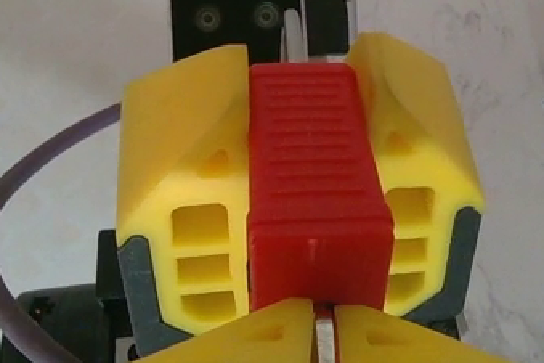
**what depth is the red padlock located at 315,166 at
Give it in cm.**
9.6 cm

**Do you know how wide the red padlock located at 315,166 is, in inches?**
0.8 in

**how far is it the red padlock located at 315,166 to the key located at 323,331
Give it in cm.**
2.4 cm

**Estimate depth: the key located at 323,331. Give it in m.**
0.084 m

